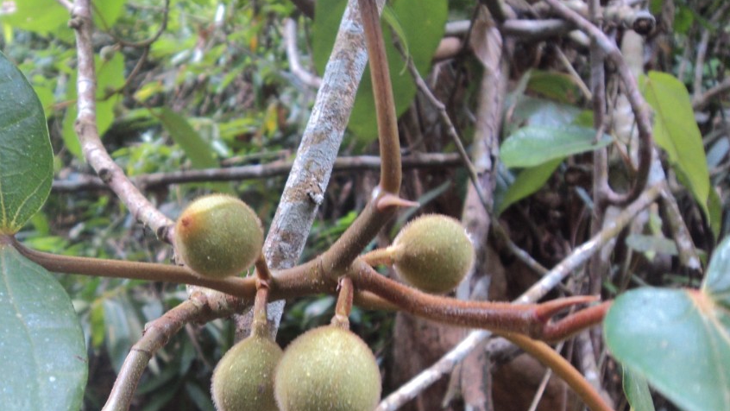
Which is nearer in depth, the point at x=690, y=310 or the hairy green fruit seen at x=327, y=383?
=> point at x=690, y=310
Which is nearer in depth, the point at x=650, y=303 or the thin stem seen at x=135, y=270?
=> point at x=650, y=303
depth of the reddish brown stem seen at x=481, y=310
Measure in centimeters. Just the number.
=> 14.9
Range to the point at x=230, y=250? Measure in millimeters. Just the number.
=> 157
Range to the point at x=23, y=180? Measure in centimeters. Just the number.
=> 16.5
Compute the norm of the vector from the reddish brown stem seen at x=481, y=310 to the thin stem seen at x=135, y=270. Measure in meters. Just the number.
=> 0.056
